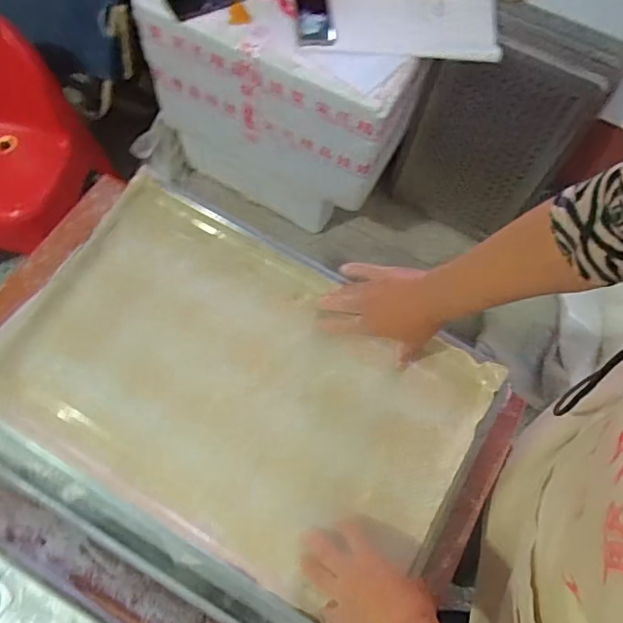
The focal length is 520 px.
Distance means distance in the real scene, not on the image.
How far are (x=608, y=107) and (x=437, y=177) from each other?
41.1 centimetres

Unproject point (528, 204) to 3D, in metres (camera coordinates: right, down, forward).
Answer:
(0.583, -0.285, 1.435)

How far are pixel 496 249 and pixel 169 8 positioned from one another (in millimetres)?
938

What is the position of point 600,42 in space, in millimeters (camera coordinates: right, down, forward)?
(593, -551, 1124)

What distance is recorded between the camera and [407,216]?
5.152ft

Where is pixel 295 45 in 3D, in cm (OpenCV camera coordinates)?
(-3.2, -53.2, 107.8)

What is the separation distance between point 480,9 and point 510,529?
1072 mm

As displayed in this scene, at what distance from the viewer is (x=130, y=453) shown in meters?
0.627

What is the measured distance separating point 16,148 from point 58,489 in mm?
1008

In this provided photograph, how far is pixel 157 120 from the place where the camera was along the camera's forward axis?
4.693 ft

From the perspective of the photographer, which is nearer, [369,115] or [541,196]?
[369,115]

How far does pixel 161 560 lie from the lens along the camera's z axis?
0.597 m

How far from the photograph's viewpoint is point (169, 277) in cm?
72.0

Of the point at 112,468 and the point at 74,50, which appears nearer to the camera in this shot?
the point at 112,468

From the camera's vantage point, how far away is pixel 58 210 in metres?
1.333

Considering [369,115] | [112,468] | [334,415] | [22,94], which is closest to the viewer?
[112,468]

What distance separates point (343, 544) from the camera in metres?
0.593

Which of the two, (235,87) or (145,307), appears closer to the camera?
(145,307)

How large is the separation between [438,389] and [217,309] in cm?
31.5

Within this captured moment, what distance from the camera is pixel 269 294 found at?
722mm

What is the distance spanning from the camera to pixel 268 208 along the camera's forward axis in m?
1.558

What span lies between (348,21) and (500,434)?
3.028 ft

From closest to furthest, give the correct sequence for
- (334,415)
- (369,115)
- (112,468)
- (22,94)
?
(112,468)
(334,415)
(369,115)
(22,94)
